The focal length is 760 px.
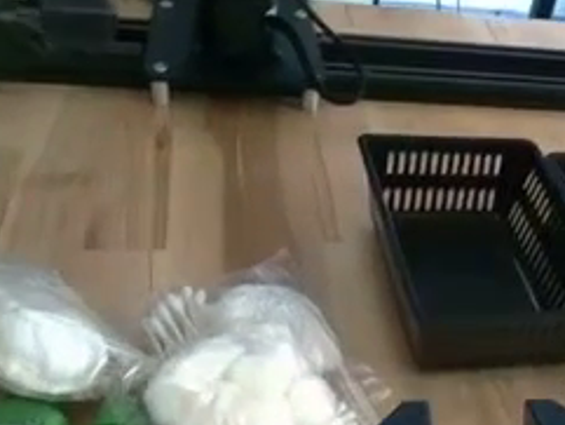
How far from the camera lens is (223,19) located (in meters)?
0.57

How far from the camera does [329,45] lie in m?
0.63

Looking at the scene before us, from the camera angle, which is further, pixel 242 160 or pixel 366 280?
pixel 242 160

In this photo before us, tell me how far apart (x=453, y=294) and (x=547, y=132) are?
0.22 metres

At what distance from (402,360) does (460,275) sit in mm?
81

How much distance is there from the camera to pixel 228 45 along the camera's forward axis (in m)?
0.58

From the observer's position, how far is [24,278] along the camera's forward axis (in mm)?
356

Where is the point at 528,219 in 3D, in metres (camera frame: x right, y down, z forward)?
(0.149, 0.004, 0.447)

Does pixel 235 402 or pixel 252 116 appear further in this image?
pixel 252 116

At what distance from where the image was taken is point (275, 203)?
0.48 metres

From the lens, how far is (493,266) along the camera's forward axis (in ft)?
1.46

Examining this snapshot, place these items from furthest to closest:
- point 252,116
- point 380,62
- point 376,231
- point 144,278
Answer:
point 380,62 → point 252,116 → point 376,231 → point 144,278

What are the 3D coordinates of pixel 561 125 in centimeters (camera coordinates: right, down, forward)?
(22.3, -7.0, 59.1)

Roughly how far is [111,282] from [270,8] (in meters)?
0.25

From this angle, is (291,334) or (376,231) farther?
(376,231)

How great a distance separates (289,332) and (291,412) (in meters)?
0.04

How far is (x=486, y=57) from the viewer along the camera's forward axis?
64.2 cm

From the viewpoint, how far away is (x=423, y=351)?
0.36 meters

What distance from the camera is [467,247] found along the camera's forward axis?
1.503 ft

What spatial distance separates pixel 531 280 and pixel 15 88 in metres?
0.37

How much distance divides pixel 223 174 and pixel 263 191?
2.9cm

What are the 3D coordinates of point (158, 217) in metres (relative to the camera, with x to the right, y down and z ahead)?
(-0.070, 0.004, 0.465)

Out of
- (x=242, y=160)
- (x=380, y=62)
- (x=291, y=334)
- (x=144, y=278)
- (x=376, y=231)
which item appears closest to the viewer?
(x=291, y=334)
